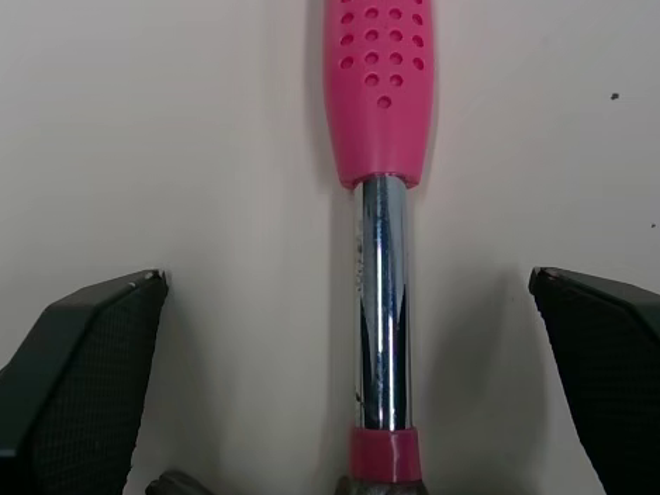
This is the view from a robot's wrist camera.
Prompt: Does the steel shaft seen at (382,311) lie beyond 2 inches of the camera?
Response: yep

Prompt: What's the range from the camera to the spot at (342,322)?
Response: around 4.0 inches

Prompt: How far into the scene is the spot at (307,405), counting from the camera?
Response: around 3.9 inches

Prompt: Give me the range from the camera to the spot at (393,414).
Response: around 3.4 inches

